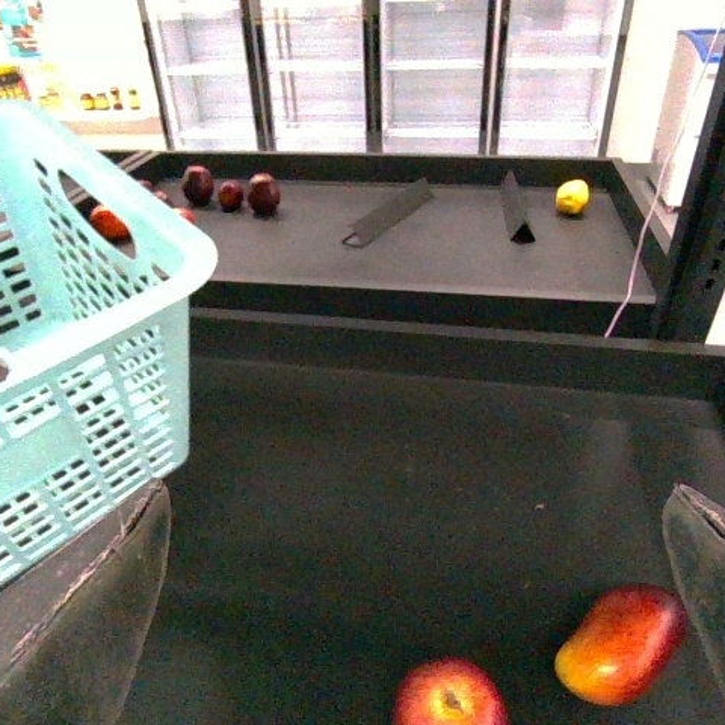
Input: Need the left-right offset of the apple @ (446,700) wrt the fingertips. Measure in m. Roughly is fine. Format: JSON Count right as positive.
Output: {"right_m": 0.04}
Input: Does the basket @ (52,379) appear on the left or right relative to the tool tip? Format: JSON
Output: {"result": "left"}
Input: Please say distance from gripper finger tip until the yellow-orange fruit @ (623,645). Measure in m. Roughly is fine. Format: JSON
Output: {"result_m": 0.42}
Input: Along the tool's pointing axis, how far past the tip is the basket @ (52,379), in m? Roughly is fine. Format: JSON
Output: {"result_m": 0.17}
